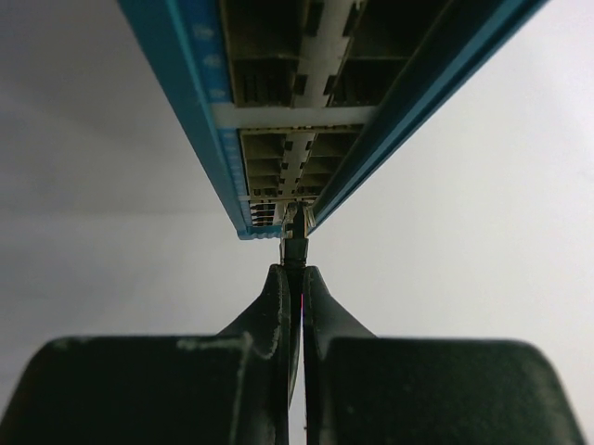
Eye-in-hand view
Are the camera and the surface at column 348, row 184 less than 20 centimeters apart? Yes
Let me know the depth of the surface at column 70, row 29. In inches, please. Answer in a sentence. In camera coordinates, the surface at column 70, row 29 has a depth of 11.2 inches.
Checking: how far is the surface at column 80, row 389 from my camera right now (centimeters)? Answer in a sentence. In this image, the depth of the surface at column 80, row 389 is roughly 3.1 centimeters.
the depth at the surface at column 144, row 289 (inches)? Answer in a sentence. The depth of the surface at column 144, row 289 is 13.0 inches.
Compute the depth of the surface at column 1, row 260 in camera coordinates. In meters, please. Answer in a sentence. Measured from the camera, the surface at column 1, row 260 is 0.316 meters away.
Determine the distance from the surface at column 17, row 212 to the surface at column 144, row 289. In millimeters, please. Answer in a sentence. A string stretched from the surface at column 17, row 212 to the surface at column 144, row 289 would measure 124 millimeters.
